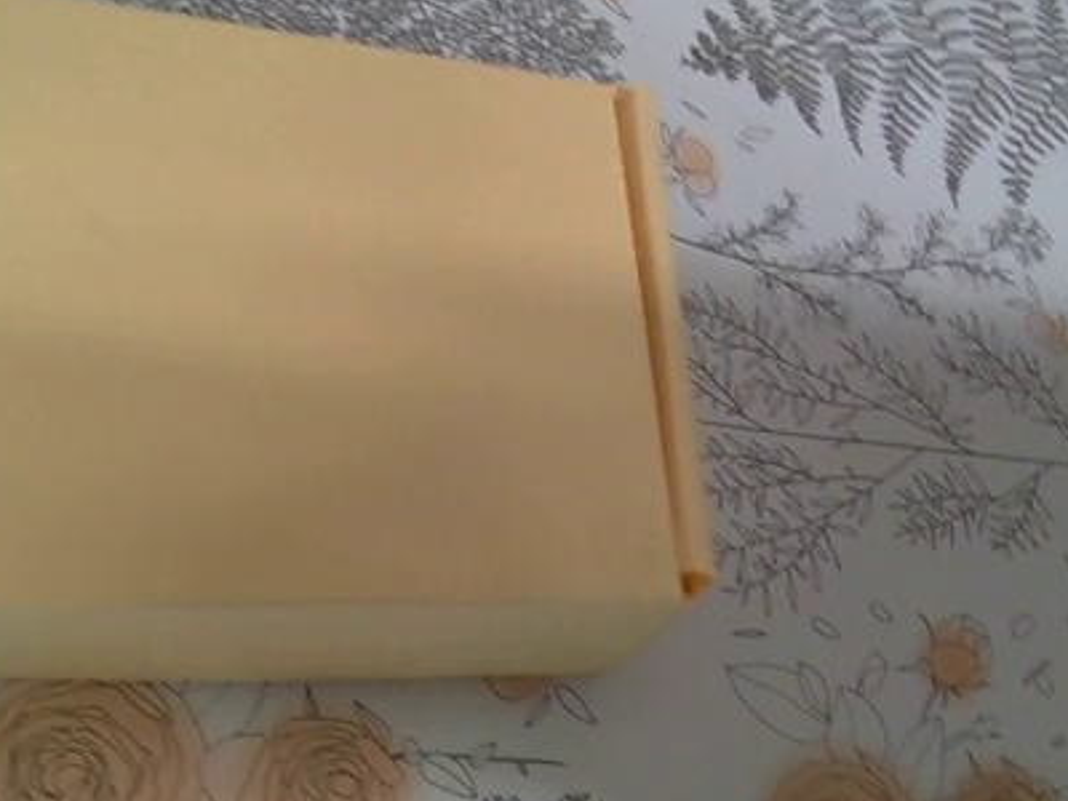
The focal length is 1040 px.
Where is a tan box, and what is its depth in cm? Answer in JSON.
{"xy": [121, 343], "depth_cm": 15.2}
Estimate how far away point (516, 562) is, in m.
0.16
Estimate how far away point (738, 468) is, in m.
0.23
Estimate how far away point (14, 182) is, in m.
0.15
